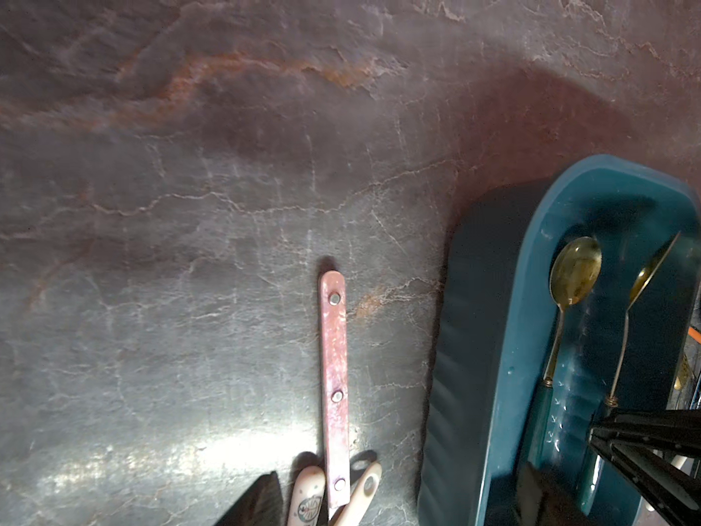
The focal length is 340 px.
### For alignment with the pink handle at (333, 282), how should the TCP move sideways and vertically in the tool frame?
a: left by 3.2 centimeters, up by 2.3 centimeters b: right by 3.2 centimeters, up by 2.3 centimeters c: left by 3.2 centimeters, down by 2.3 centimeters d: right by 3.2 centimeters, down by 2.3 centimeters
a: left by 3.2 centimeters, up by 2.3 centimeters

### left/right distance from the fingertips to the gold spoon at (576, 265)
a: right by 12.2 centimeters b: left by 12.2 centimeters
a: right by 12.2 centimeters

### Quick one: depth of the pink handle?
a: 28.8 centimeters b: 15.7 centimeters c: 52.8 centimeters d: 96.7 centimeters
b: 15.7 centimeters

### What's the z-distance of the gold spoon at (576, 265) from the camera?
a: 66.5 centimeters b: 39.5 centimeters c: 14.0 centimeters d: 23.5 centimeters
d: 23.5 centimeters

